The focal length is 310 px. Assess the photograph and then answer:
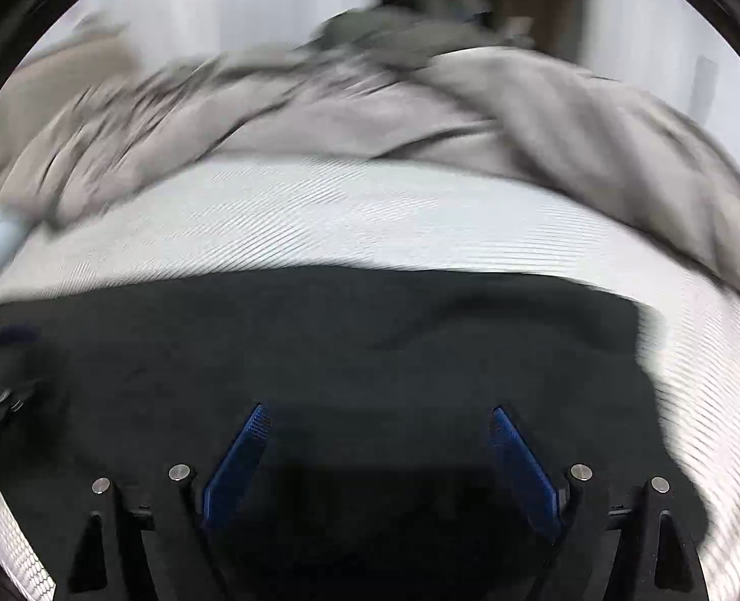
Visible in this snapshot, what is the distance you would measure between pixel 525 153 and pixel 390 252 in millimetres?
325

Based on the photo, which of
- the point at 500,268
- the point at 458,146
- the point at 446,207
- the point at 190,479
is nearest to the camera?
the point at 190,479

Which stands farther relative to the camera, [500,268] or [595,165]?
[595,165]

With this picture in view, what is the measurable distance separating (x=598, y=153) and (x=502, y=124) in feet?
0.512

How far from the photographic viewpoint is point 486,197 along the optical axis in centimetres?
33.2

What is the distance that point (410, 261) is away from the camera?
0.249 meters

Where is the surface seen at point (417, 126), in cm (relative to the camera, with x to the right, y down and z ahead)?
(7.2, -27.1, 42.6)

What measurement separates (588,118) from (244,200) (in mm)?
481

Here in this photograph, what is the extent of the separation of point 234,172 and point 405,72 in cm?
35.2

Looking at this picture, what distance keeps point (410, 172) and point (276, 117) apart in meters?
0.309

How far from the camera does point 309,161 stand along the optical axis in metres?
0.420

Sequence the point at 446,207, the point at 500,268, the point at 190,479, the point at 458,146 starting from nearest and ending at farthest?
the point at 190,479, the point at 500,268, the point at 446,207, the point at 458,146

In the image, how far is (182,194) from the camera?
38.6 centimetres

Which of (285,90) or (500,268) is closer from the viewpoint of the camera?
(500,268)

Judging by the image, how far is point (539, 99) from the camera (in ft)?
1.112

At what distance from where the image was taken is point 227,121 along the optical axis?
0.492 metres

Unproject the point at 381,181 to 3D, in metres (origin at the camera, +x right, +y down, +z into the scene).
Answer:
(0.014, -0.144, 0.358)

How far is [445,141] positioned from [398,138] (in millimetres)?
72

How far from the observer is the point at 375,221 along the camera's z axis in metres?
0.292

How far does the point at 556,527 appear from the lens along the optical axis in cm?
5.0

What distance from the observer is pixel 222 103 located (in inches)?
18.87

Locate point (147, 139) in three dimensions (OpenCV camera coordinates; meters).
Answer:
(-0.465, -0.350, 0.467)

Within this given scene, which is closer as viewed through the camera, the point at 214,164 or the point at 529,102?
the point at 529,102
